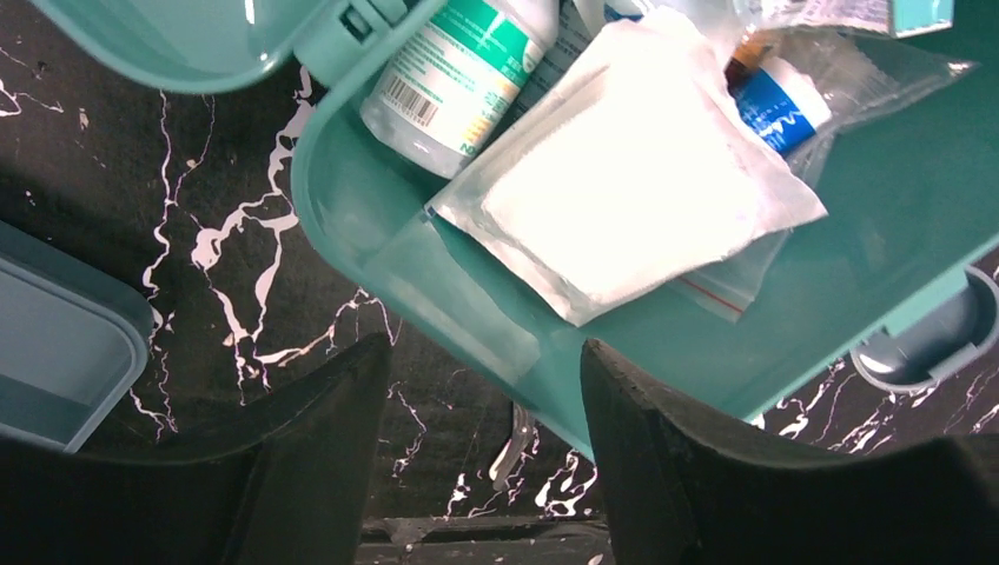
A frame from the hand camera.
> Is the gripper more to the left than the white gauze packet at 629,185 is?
yes
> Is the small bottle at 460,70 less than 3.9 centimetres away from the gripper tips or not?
no
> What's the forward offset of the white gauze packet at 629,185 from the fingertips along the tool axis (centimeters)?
~5.2 centimetres
